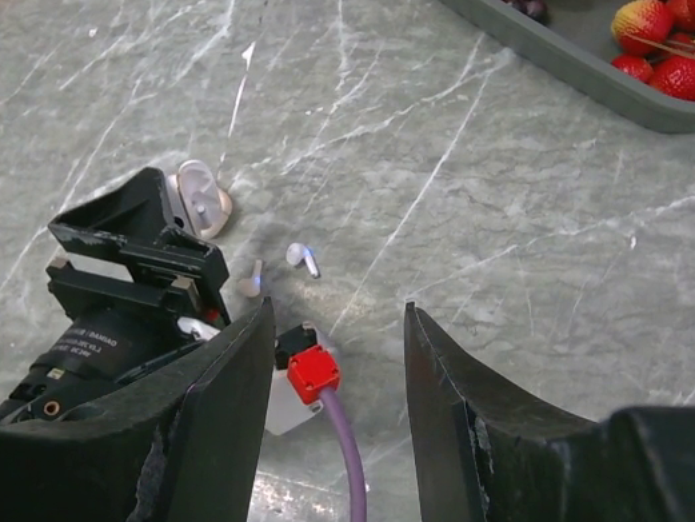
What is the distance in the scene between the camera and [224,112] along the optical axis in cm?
47.5

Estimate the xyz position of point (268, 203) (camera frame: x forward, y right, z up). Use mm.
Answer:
(443, -66, 48)

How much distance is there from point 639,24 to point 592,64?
0.145 ft

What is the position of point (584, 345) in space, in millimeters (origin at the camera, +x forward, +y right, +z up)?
(367, 168, -59)

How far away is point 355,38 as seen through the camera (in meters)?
0.468

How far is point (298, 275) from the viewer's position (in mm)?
421

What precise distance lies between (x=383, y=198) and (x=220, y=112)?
0.175m

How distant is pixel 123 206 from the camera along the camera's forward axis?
0.999ft

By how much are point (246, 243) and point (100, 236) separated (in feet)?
0.584

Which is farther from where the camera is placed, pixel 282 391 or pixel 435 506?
pixel 282 391

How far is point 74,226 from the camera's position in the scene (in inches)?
10.89

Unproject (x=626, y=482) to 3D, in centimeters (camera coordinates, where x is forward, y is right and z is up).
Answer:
(3.2, 1.7, -1.4)

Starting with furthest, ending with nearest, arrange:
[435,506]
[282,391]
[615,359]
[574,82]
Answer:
[574,82]
[615,359]
[282,391]
[435,506]

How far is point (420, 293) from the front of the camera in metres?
0.399

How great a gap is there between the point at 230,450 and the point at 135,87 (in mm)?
483

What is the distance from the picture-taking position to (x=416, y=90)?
1.455 feet

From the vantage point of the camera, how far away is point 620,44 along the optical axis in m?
0.375

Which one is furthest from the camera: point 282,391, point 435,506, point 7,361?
point 7,361

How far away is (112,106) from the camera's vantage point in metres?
0.501

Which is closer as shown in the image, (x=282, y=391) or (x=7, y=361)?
(x=282, y=391)

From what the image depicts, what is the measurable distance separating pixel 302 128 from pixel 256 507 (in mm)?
304

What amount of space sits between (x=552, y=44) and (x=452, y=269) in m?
0.175

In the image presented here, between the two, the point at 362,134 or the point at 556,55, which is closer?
the point at 556,55
